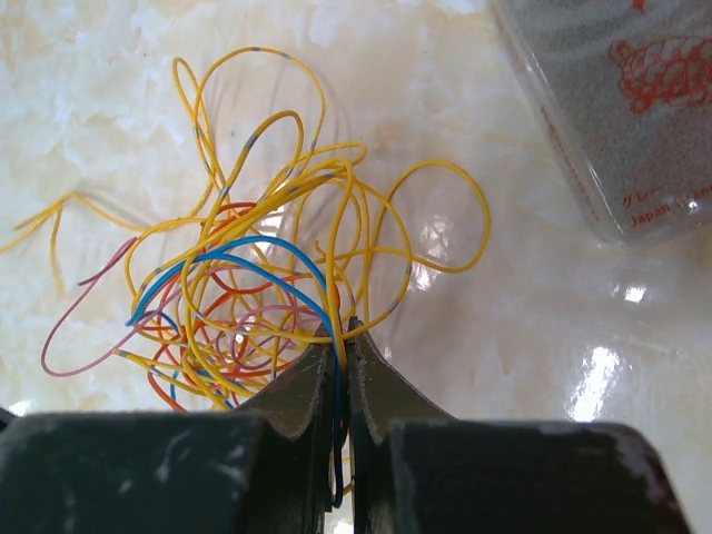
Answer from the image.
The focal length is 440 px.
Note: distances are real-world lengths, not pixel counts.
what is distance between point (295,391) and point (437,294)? Roughly 4 in
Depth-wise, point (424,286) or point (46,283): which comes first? Point (424,286)
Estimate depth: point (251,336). Roughly 8 in
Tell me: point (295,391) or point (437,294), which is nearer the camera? Point (295,391)
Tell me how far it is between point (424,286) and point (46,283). Roughly 8 in
